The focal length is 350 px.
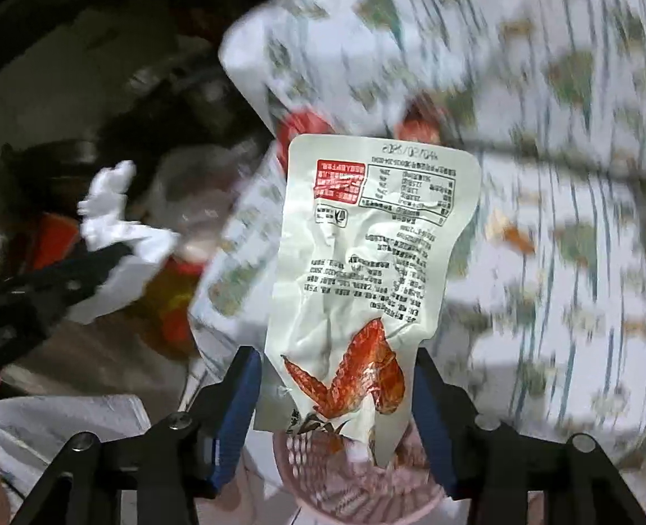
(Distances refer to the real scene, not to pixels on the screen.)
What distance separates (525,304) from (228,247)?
0.373 meters

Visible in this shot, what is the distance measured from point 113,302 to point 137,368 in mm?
577

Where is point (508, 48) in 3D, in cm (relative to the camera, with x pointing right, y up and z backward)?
(19.8, 23.1, -27.9)

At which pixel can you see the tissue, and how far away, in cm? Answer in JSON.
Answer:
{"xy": [123, 227], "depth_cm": 15.3}

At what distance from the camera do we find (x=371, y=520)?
33.4 cm

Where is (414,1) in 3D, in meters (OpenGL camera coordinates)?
(0.119, 0.344, -0.348)

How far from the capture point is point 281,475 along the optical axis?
0.372 meters

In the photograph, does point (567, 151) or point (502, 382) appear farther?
point (567, 151)

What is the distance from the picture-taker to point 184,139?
2.055 ft

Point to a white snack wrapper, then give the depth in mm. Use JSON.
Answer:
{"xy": [370, 273], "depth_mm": 125}

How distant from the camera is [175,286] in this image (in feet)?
2.155

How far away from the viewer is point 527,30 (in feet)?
0.825

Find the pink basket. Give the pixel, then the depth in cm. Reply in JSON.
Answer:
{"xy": [359, 497], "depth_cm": 41.0}

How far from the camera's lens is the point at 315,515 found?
1.082 feet

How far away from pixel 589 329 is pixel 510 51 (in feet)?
0.989

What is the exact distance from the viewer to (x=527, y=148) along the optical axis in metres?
0.374

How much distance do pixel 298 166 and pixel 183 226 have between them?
1.601ft

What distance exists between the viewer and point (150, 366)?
0.636 m

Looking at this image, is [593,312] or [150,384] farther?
[150,384]

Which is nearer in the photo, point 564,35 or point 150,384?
point 564,35
